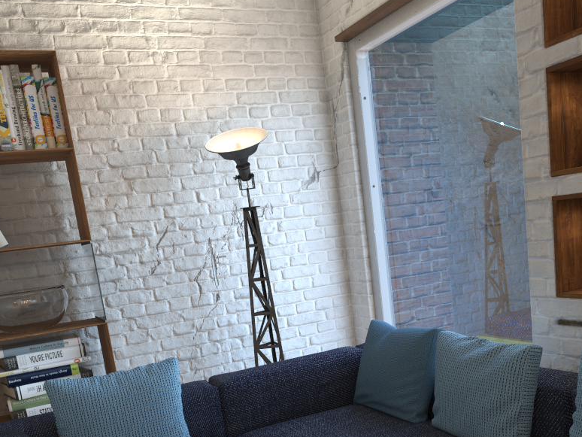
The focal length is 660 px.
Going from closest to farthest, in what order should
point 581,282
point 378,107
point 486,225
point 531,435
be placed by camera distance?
1. point 531,435
2. point 581,282
3. point 486,225
4. point 378,107

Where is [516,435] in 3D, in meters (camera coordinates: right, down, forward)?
(0.76, 0.72, 2.09)

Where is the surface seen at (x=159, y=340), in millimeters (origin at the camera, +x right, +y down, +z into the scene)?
(-756, 692, 3749)

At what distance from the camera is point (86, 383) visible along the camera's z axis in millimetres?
2529

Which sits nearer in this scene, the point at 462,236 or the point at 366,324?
the point at 462,236

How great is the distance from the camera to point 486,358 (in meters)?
2.26

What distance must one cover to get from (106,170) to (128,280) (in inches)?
23.3

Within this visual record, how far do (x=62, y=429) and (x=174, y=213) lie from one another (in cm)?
162

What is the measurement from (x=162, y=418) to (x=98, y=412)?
250mm

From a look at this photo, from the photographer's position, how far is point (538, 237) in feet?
8.18

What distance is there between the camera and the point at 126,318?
3688mm

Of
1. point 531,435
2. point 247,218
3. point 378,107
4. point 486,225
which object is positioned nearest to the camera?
point 531,435

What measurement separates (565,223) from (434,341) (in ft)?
2.22

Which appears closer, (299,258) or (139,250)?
(139,250)

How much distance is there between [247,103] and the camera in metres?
4.07

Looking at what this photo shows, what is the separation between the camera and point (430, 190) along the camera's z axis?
3552 millimetres

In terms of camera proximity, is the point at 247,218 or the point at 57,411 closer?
the point at 57,411

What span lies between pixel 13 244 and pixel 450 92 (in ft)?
7.63

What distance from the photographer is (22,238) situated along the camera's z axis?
11.5 feet

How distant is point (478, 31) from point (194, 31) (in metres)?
1.61

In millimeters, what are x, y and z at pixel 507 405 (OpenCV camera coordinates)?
(737, 625, 2129)

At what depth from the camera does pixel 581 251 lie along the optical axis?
8.05ft

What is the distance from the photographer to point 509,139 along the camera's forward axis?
118 inches
